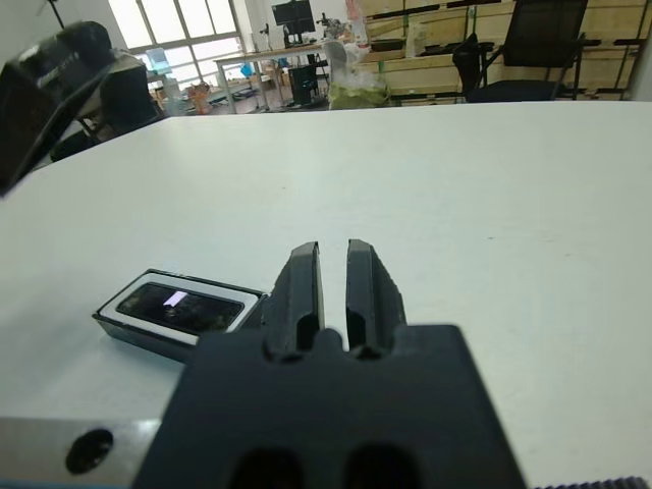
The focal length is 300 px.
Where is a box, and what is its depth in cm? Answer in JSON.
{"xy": [154, 329], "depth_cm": 17.8}
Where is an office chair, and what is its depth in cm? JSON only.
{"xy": [539, 46], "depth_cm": 186.5}
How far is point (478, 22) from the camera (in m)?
2.174
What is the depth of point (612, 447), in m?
0.119
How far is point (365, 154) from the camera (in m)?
0.431
